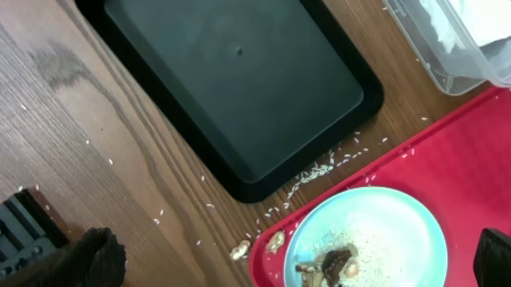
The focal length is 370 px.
Operator: Tell me which way, left or right, the TCP should go for the plate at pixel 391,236. Answer in JSON.
Robot: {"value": "right"}
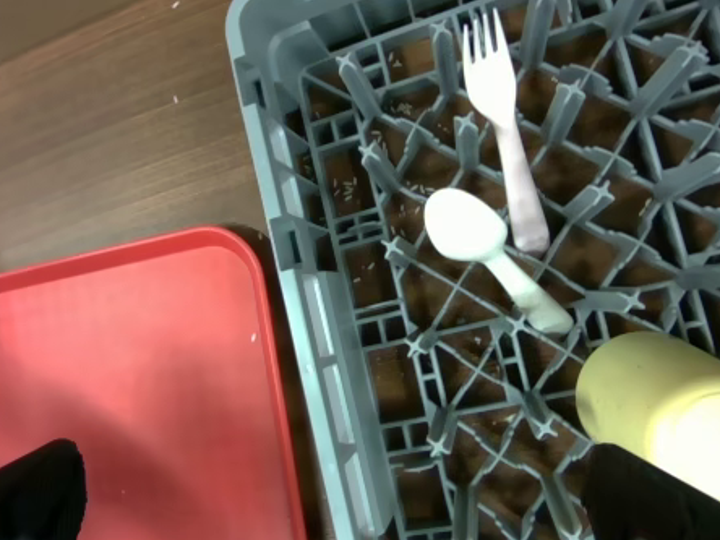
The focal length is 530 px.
Operator: Tell me which way, left or right, the TCP should go for the rack at pixel 305,308. Answer in JSON.
Robot: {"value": "left"}
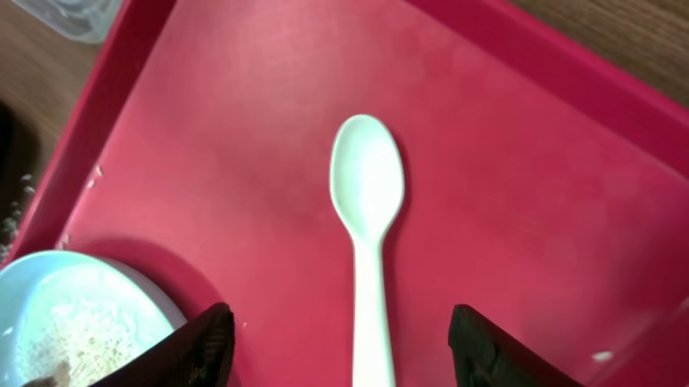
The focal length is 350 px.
Operator: Tell me which way, left or right, the TCP should go for the spoon at pixel 367,204. Answer in JSON.
Robot: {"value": "right"}
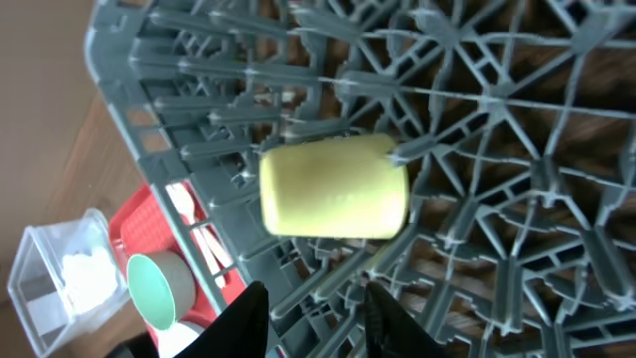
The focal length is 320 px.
Operator: Tell me which way, left or right, the TCP should go for the grey dishwasher rack at pixel 517,129. Answer in JSON.
Robot: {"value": "right"}
